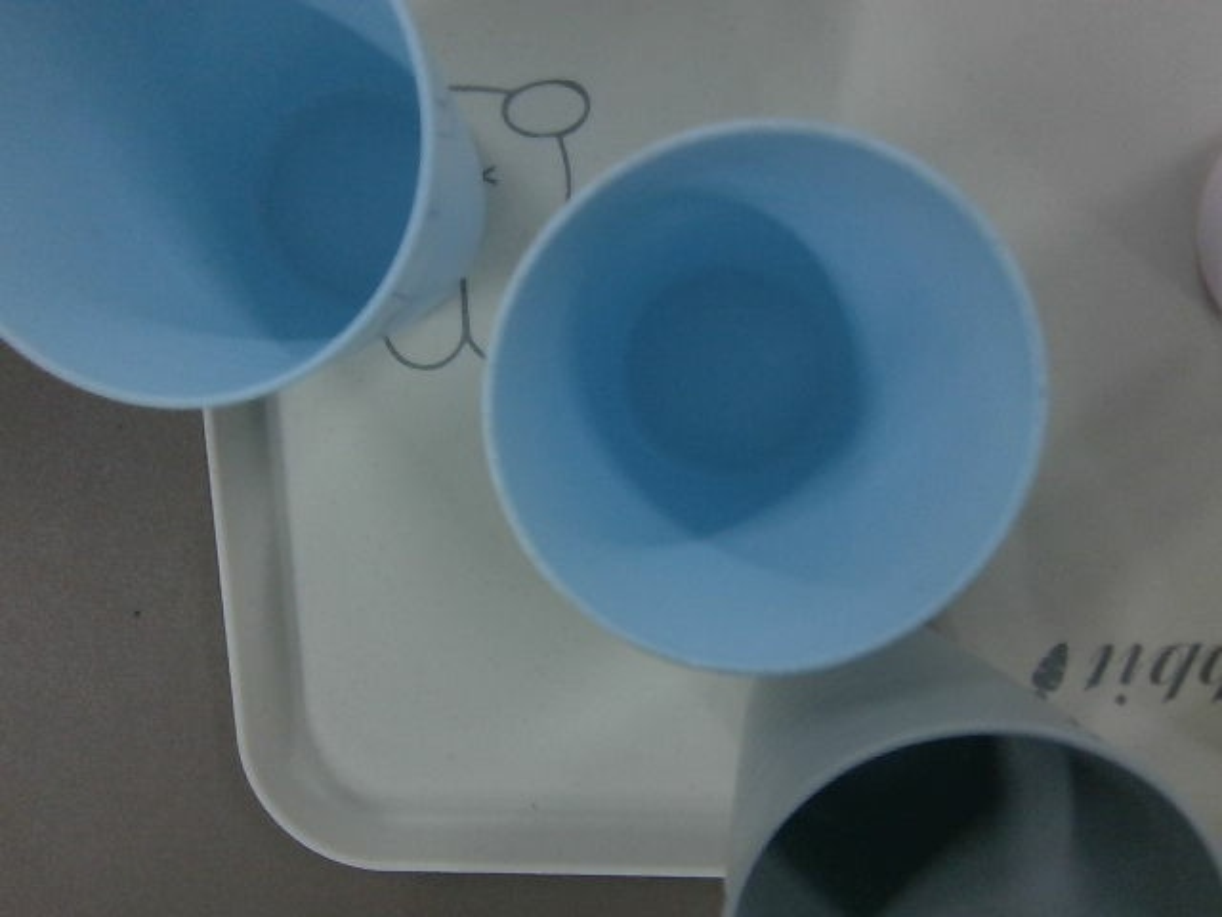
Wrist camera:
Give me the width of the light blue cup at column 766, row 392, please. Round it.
I'd put it at 7 centimeters.

